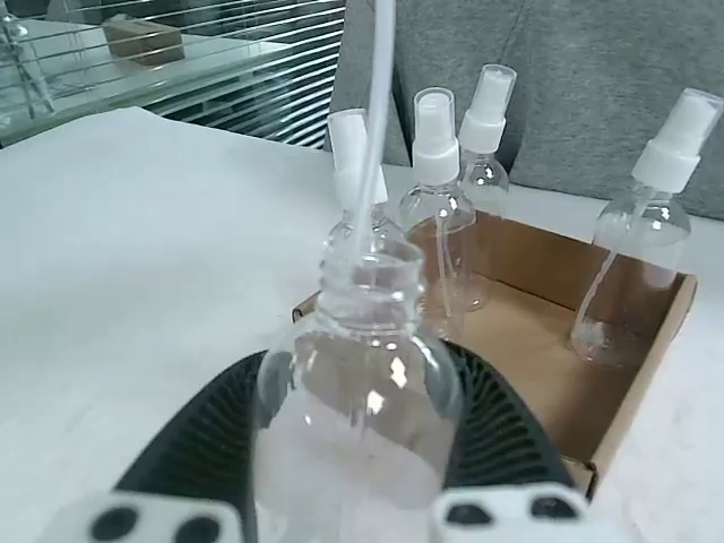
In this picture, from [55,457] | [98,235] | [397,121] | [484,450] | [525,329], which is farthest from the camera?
[397,121]

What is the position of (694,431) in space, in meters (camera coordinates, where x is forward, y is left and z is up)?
(0.259, -0.162, -0.081)

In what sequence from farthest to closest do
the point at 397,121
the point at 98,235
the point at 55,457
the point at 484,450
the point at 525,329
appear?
1. the point at 397,121
2. the point at 98,235
3. the point at 525,329
4. the point at 55,457
5. the point at 484,450

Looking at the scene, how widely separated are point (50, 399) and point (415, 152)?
23.2 centimetres

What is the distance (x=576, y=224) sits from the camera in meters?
0.43

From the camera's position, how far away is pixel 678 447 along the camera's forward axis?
0.823ft

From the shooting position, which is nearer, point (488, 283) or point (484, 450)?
point (484, 450)

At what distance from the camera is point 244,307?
0.34 metres

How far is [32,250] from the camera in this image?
0.40 meters

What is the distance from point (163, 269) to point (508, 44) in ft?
1.06

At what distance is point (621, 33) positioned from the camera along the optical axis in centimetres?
36.7

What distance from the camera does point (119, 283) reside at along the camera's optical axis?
0.36 meters

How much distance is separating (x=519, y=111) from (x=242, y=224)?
10.21 inches

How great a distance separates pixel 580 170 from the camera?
0.45 m

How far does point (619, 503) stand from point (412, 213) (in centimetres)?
16.6

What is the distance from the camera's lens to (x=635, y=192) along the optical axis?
0.25 metres

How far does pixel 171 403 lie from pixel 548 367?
21.0 cm

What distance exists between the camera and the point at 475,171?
0.30 metres

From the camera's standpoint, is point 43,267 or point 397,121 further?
point 397,121

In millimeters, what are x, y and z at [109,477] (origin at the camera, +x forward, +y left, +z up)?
(237, 122, -95)

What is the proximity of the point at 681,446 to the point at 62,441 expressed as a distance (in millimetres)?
305

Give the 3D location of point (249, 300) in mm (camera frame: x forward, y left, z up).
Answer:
(346, 84, -19)
